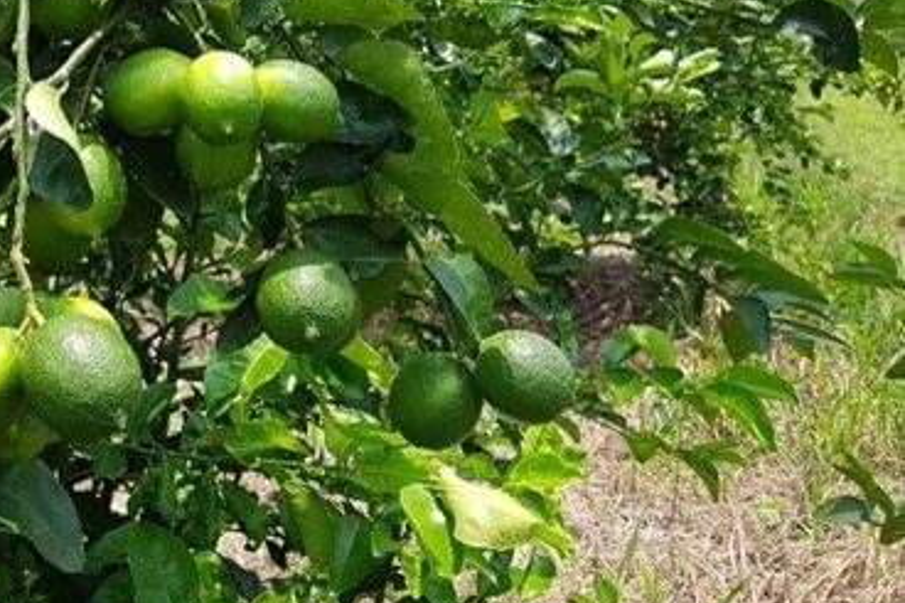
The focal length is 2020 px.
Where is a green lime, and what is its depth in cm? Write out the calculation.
Position in the image: (82, 377)
Edges: (50, 321), (111, 431)
Apparent span = sqrt((111 - 50)^2 + (431 - 321)^2) = 126 px
True span: about 5.2 cm
Depth = focal length * true span / apparent span = 2020 * 5.2 / 126 = 83.4 cm
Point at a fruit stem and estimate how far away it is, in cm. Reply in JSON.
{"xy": [23, 77], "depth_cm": 87.2}
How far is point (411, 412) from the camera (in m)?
1.023
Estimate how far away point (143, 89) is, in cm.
94.2
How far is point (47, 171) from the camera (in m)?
0.879
